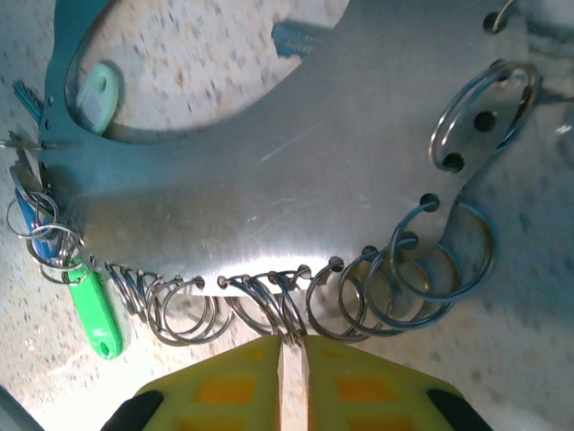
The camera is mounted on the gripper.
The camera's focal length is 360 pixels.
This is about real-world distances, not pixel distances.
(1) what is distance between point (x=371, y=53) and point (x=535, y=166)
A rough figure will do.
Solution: 4 cm
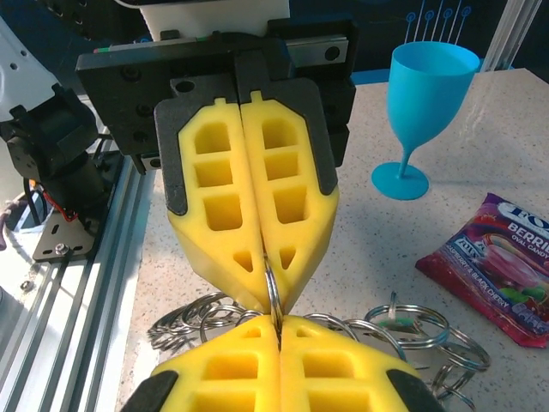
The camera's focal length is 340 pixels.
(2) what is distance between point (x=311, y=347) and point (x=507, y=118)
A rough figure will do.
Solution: 63 cm
